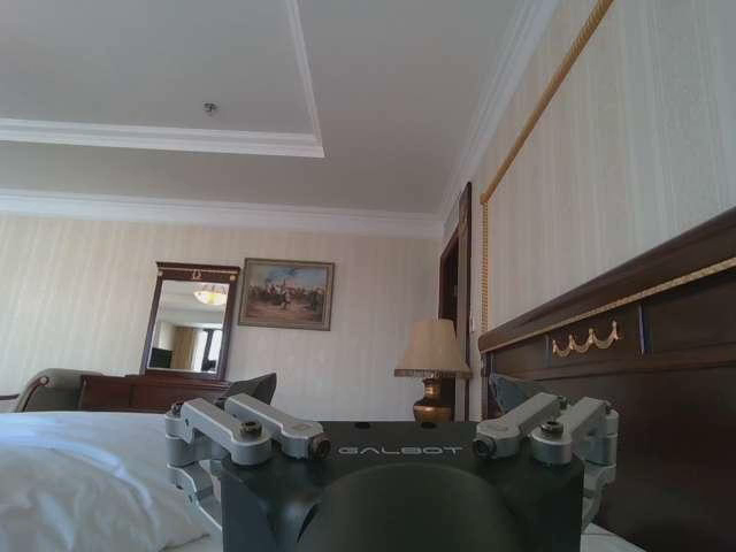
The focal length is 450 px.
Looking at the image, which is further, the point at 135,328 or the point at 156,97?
the point at 135,328

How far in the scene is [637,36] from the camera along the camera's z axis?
104.1 cm

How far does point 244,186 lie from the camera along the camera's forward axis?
3731mm

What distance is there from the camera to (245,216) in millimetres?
4101

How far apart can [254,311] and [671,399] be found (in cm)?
343.3

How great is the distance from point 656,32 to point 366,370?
3133 mm

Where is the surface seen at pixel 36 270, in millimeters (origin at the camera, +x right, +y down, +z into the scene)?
(-2917, -71, 3991)

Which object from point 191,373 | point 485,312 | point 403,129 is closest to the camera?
point 485,312

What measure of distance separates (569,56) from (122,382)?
3392 mm

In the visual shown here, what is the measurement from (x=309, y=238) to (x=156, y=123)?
151.9cm

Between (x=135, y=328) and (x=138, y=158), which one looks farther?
(x=135, y=328)

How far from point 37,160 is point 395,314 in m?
3.108

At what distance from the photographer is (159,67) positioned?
2.542 metres

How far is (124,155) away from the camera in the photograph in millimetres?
3332

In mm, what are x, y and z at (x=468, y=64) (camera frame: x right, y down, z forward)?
(526, -1064, 2228)

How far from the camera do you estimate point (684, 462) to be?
0.735 m

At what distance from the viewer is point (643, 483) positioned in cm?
84.0

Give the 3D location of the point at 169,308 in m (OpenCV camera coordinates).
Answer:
(-1.658, 0.258, 3.858)

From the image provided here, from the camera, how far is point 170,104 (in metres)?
2.879

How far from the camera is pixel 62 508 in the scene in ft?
2.278

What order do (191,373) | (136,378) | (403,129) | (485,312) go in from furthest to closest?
(191,373), (136,378), (403,129), (485,312)

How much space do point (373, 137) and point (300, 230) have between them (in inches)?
55.13

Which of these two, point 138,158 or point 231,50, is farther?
point 138,158
